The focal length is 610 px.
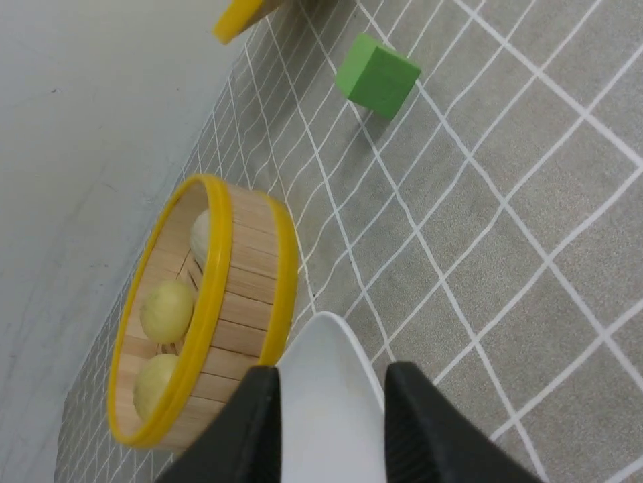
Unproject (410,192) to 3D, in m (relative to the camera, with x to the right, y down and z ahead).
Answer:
(0.051, -0.028, 0.353)

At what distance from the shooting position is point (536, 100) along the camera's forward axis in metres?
0.287

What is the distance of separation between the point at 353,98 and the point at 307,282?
13.0 centimetres

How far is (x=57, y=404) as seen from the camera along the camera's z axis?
1.166 meters

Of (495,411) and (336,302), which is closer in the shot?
(495,411)

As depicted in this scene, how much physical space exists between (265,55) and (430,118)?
0.386m

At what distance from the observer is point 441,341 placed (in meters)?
0.291

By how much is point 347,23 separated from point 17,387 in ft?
3.152

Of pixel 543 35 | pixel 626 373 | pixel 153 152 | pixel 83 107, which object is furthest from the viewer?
pixel 153 152

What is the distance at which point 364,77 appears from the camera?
0.377 metres

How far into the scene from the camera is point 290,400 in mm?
368

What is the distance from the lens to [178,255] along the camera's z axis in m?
0.610

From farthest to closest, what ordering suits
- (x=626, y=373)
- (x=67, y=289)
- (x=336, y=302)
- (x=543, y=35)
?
(x=67, y=289) → (x=336, y=302) → (x=543, y=35) → (x=626, y=373)

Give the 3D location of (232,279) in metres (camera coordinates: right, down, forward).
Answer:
(-0.062, 0.026, 0.415)

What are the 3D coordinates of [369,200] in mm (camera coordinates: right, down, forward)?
(31, -26, 391)

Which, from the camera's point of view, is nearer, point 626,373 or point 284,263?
point 626,373

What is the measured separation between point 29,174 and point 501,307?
78.6 cm

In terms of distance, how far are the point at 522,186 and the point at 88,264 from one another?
85.0 cm

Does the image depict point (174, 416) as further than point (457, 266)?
Yes

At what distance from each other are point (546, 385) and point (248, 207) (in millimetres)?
284

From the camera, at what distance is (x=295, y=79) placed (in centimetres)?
58.2

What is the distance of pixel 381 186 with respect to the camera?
15.05 inches

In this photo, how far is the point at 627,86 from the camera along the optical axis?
0.245 meters
